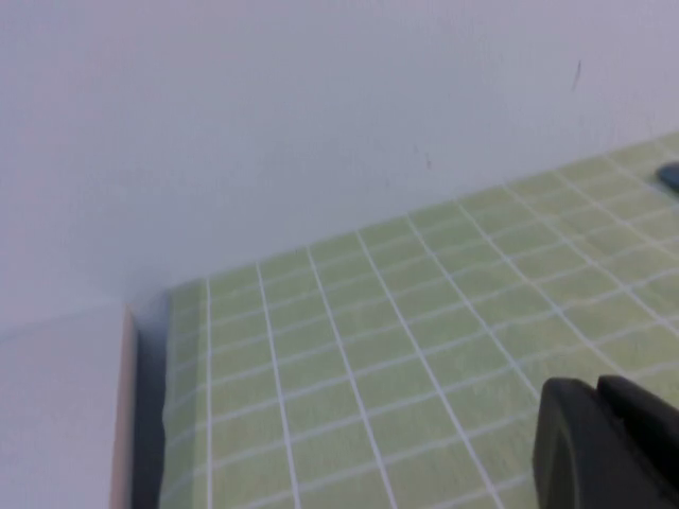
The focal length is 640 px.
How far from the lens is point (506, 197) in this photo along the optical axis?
1.934 feet

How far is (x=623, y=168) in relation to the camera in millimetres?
589

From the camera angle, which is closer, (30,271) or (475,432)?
(475,432)

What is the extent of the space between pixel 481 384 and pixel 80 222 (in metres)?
0.350

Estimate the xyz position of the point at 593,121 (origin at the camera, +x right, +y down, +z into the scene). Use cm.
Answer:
(24.1, -13.2, 60.2)

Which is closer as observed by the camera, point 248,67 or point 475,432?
point 475,432

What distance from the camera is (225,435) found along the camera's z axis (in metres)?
0.404

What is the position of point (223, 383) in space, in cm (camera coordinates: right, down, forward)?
(-7.8, 8.4, 44.8)

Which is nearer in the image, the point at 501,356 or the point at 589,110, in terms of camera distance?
the point at 501,356

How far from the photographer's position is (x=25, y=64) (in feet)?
1.545

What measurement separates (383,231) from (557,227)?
15.0 cm

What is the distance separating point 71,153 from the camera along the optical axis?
0.506m

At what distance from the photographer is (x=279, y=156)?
0.547 m

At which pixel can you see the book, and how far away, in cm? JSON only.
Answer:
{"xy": [671, 175], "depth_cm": 55.0}

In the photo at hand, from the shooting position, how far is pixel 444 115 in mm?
565

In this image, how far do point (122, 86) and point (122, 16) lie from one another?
0.050 m

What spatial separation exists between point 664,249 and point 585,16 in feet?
0.714

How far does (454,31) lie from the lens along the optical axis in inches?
20.81
